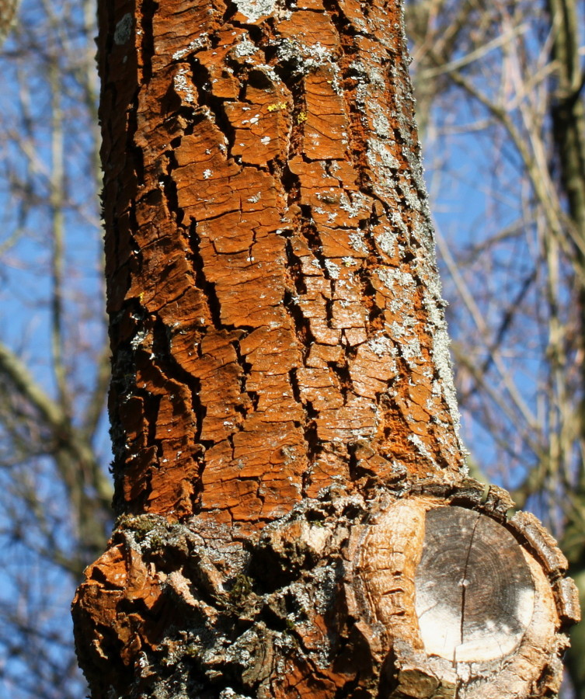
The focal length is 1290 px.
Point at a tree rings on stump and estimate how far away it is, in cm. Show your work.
Pixel: (471, 587)
Endpoints: (460, 508), (482, 660)
Apparent span = √((482 - 460)² + (660 - 508)²) = 154 px
True span ≈ 11.5 cm
Distance from the camera = focal length · true span / apparent span = 1290 · 11.5 / 154 = 96.3 cm
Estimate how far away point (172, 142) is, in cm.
114.4
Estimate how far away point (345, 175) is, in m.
1.121
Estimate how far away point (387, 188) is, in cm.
113.9
